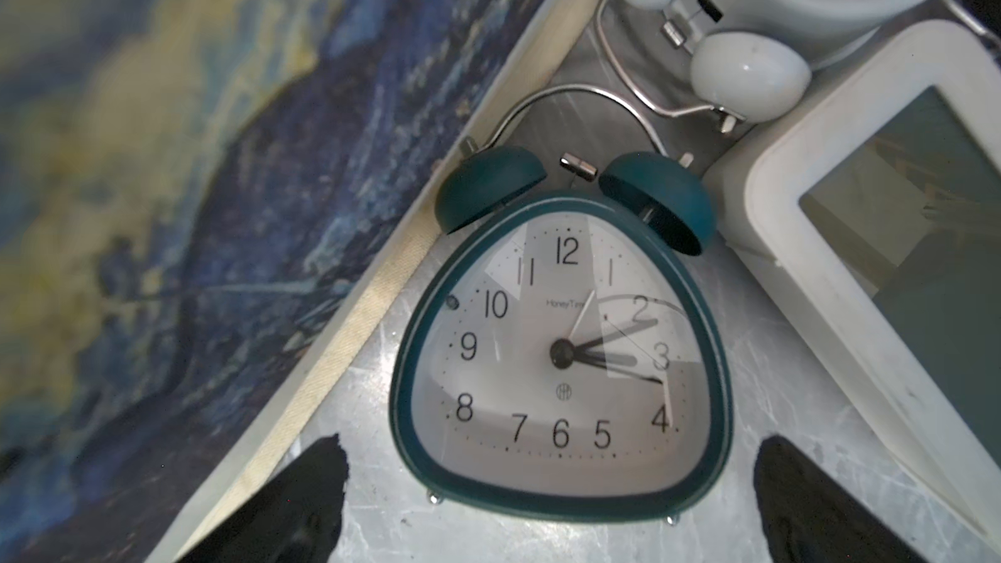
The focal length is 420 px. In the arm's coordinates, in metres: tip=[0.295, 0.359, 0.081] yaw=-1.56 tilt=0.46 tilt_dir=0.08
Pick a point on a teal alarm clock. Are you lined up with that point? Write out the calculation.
Teal alarm clock: at (560, 384)
Where the gripper would land: (556, 422)
Offset right in the image ≈ 0.001 m
Offset up in the image ≈ 0.010 m
Image right, in the arm's axes = (cos(yaw), sin(yaw)) = (cos(-1.56), sin(-1.56)) = (0.011, -1.000)
Image up, in the arm's axes = (-sin(yaw), cos(yaw)) = (1.000, 0.011)
Move = offset right * image right + offset up * image up = 0.001 * (0.011, -1.000) + 0.010 * (1.000, 0.011) = (0.010, -0.001) m
Target = tip + move = (0.295, 0.359) + (0.010, -0.001) = (0.305, 0.358) m
Length of the move = sqrt(0.010^2 + (-0.001)^2) = 0.010 m
Lined up (within 0.02 m)? 0.010 < 0.02, so yes
